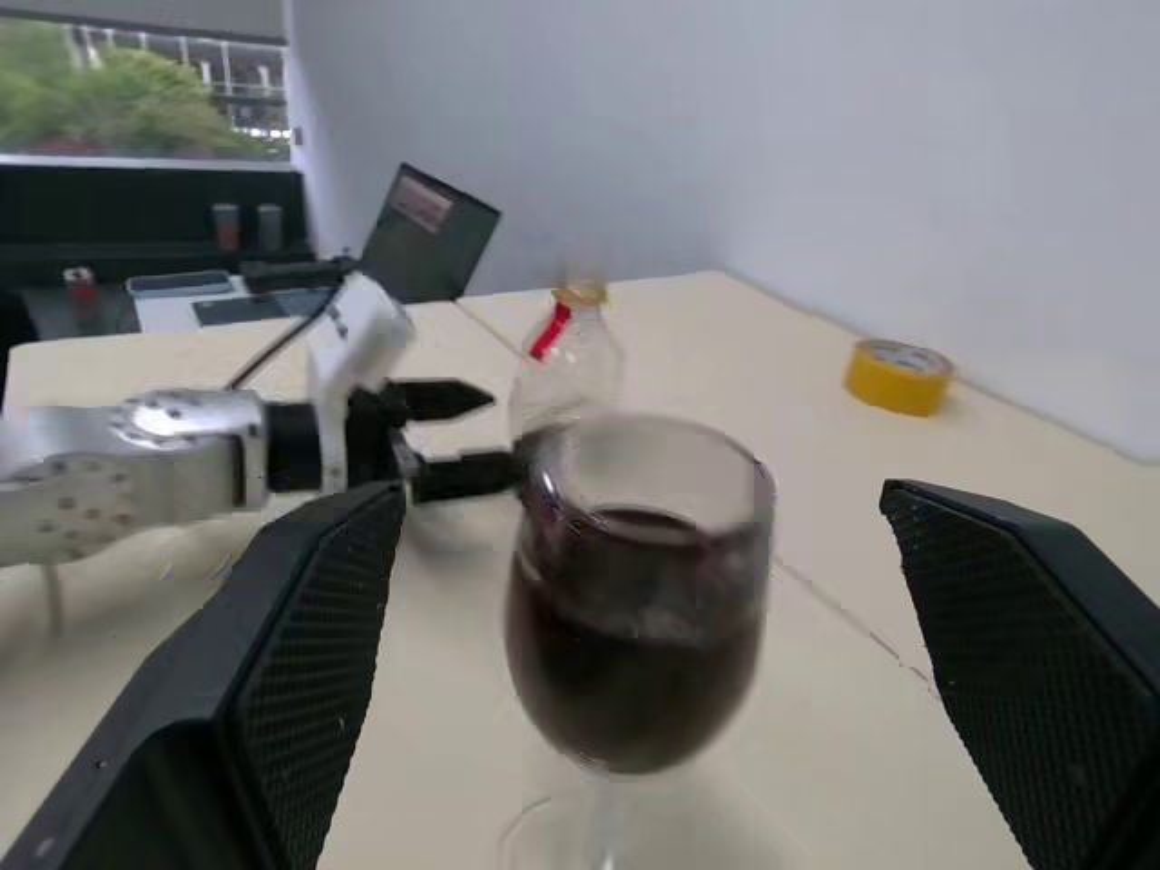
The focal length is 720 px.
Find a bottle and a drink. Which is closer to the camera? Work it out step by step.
Bottle: at (570, 376), depth ≈ 37.2 cm
Drink: at (635, 633), depth ≈ 15.7 cm
Compare the depths: 15.7 < 37.2
Closer to the camera: drink
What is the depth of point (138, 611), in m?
0.33
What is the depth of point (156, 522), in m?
0.32
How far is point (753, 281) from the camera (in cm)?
85.8
